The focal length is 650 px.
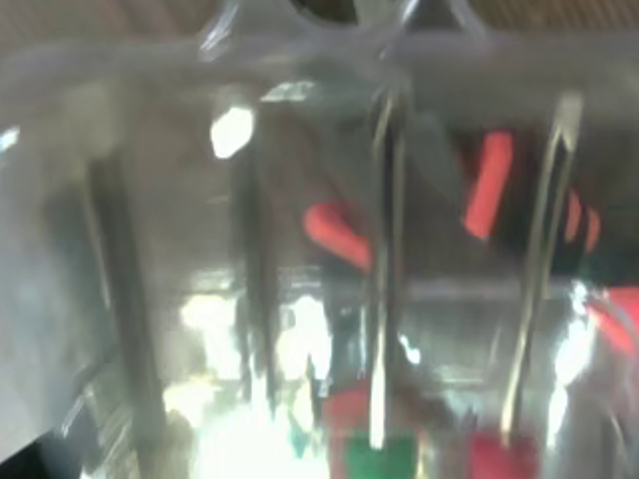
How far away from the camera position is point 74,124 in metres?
0.137

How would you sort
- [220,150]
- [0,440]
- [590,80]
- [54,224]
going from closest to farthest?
[590,80], [220,150], [54,224], [0,440]

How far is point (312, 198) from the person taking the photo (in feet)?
0.419

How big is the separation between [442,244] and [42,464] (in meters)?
0.078

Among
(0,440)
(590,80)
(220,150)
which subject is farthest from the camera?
(0,440)

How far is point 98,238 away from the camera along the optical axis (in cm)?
14.8

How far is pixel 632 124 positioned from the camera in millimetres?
109

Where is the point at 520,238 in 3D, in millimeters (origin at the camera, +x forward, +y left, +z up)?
(121, -38, 0)

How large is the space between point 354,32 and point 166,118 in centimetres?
4.2

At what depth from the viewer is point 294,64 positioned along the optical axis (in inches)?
4.66

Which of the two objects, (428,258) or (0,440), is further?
(0,440)

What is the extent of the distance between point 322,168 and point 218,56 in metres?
0.029

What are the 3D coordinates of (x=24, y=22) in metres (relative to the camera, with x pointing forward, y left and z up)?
(0.131, 0.059, 0.044)

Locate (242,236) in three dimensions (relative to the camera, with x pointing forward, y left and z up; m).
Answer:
(0.136, 0.016, 0.001)

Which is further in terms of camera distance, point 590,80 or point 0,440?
point 0,440

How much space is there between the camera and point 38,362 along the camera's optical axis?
0.172 meters

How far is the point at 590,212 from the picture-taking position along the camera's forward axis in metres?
0.117

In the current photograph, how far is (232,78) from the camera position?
0.123 meters

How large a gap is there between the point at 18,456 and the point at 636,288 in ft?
0.345

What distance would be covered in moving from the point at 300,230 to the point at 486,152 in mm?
40

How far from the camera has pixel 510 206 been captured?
0.390 feet

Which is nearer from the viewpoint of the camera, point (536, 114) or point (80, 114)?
point (536, 114)

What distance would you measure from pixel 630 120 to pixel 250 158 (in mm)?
70
